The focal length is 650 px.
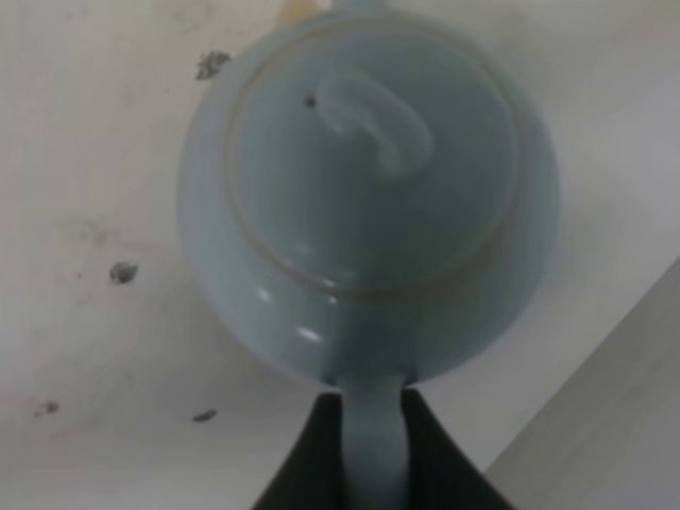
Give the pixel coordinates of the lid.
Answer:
[372,149]

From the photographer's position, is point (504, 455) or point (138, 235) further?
point (504, 455)

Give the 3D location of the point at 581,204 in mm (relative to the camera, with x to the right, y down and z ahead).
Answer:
(109, -24, 298)

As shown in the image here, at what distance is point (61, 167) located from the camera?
0.693 ft

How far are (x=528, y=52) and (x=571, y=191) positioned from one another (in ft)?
0.251

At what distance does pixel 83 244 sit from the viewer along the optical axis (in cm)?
23.0

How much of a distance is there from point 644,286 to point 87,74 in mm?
288

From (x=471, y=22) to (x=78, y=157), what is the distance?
0.459 feet

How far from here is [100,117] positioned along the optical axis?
8.10 inches

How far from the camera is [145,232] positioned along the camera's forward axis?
235 mm

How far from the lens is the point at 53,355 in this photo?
25.6 cm

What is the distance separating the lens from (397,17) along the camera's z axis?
21.4 centimetres

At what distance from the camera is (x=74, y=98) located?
0.656 ft

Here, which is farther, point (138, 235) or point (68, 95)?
point (138, 235)

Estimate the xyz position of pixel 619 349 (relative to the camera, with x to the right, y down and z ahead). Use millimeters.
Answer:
(159, 53, 373)

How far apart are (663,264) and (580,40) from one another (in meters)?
0.149

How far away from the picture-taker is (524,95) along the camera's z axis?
250 millimetres
